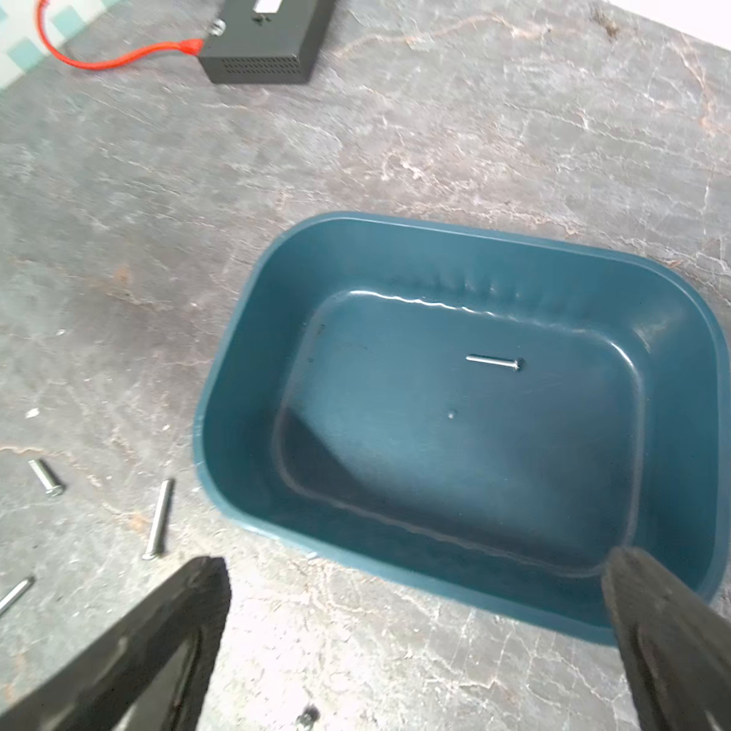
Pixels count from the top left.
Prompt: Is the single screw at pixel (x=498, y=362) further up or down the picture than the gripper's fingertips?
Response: The single screw at pixel (x=498, y=362) is further up in the picture.

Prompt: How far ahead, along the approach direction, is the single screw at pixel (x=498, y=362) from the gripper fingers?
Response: That'd be 6.8 inches.

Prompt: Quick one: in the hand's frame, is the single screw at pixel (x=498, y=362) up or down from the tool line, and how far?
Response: The up/down move of the end effector in its own frame that lines it up with the single screw at pixel (x=498, y=362) is 1.4 inches down.

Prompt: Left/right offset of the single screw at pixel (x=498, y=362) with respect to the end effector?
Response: For the single screw at pixel (x=498, y=362): 2.0 inches right.

